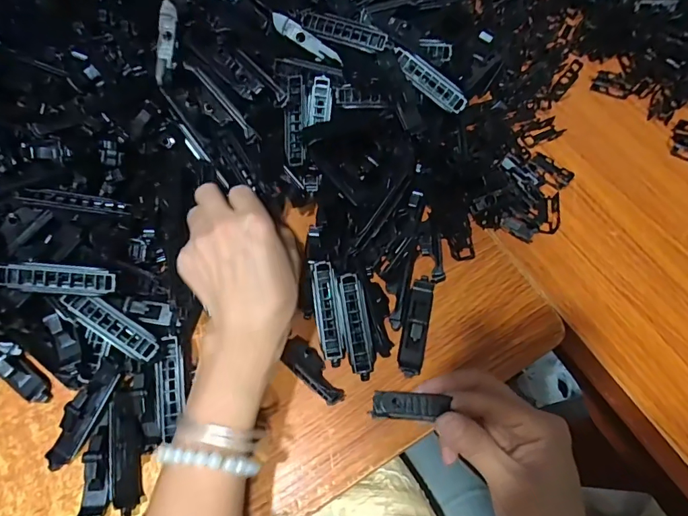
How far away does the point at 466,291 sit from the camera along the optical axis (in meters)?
0.362

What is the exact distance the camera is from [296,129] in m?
0.369

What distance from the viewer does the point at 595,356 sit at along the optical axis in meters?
0.342

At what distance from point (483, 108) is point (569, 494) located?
1.108ft

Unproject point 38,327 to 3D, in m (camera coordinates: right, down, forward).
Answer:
(-0.217, 0.049, 0.312)

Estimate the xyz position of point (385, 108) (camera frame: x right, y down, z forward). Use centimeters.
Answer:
(3.5, -12.7, 37.1)

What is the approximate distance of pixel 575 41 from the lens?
0.484m

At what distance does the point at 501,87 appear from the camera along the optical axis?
44.0 cm

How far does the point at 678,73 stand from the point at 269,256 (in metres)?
0.462

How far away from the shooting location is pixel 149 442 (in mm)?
307

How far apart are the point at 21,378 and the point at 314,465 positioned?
0.225m

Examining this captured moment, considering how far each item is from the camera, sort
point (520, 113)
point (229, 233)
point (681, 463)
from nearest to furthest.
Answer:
point (229, 233) → point (681, 463) → point (520, 113)

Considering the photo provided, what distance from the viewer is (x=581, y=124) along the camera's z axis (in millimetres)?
438

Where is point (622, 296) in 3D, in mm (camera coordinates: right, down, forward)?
(229, 31, 361)

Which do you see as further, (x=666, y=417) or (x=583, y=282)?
(x=583, y=282)

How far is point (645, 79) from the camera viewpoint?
464 millimetres

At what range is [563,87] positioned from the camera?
1.451 ft

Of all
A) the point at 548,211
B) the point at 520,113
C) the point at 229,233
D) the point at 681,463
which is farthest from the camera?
the point at 520,113

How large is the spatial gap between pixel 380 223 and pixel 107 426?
24.8 cm

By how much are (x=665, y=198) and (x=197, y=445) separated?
436 millimetres

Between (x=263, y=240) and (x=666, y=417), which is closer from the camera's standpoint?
(x=263, y=240)

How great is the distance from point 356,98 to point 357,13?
6.5 centimetres

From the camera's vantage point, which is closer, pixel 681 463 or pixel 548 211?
pixel 681 463
